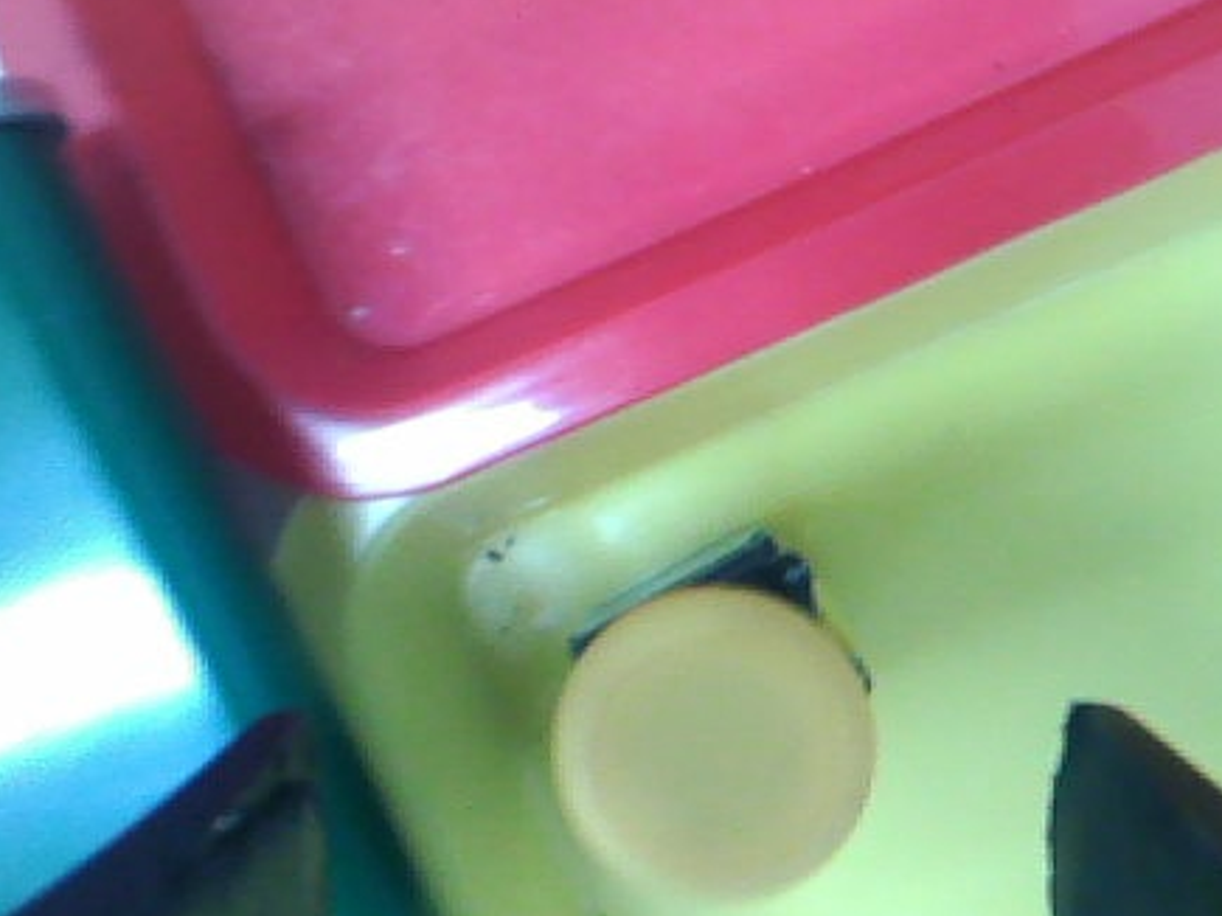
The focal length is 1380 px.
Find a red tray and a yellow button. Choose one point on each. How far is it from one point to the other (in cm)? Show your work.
Red tray: at (493, 113), depth ~ 23.9 cm
Yellow button: at (712, 723), depth ~ 16.6 cm
Gap across the image ~ 9.7 cm
Depth gap = 23.9 - 16.6 = 7.3 cm
Distance = sqrt(gap across the image**2 + depth gap**2) = sqrt(9.7**2 + 7.3**2) = 12.1 cm
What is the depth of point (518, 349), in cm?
21.5
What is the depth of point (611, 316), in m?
0.212
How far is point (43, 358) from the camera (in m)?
0.171
